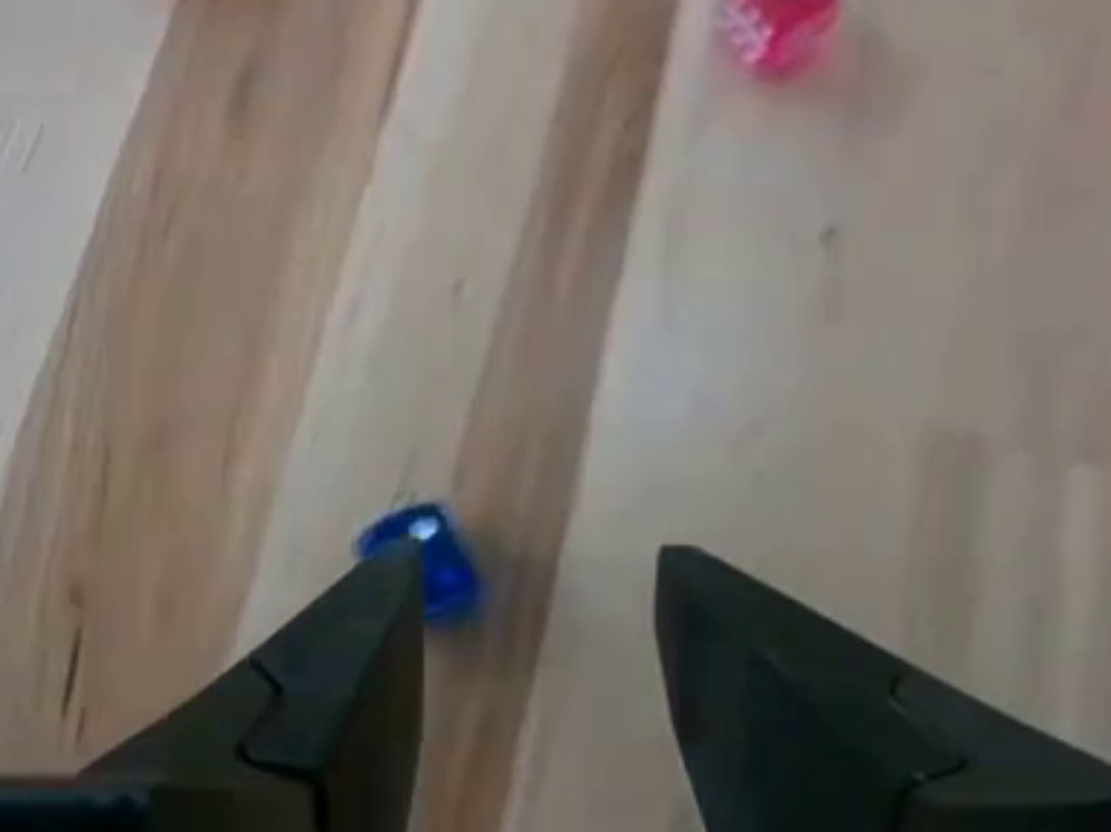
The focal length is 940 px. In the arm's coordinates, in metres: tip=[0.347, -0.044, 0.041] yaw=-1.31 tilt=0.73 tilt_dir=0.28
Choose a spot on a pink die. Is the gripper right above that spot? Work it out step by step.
Pink die: pixel (778, 10)
Going straight down, the gripper lands at: (527, 642)
Error right in the image ~ 0.042 m
Error up in the image ~ 0.093 m
Image right, in the arm's axes = (cos(yaw), sin(yaw)) = (cos(-1.31), sin(-1.31)) = (0.258, -0.966)
Image up, in the arm's axes = (-sin(yaw), cos(yaw)) = (0.966, 0.258)
Move = error right * image right + error up * image up = 0.042 * (0.258, -0.966) + 0.093 * (0.966, 0.258) = (0.101, -0.017) m
Target = tip + move = (0.347, -0.044) + (0.101, -0.017) = (0.448, -0.061) m
Distance to move = sqrt(0.101**2 + (-0.017)**2) = 0.102 m
Lined up (within 0.02 m)? 0.102 >= 0.02, so no
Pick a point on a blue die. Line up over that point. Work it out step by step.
Blue die: pixel (451, 575)
Going straight down, the gripper lands at: (527, 642)
Error right in the image ~ -0.011 m
Error up in the image ~ 0.009 m
Image right, in the arm's axes = (cos(yaw), sin(yaw)) = (cos(-1.31), sin(-1.31)) = (0.258, -0.966)
Image up, in the arm's axes = (-sin(yaw), cos(yaw)) = (0.966, 0.258)
Move = error right * image right + error up * image up = -0.011 * (0.258, -0.966) + 0.009 * (0.966, 0.258) = (0.006, 0.013) m
Target = tip + move = (0.347, -0.044) + (0.006, 0.013) = (0.353, -0.031) m
Distance to move = sqrt(0.006**2 + 0.013**2) = 0.014 m
Lined up before the move (within 0.02 m)? 0.014 < 0.02, so yes
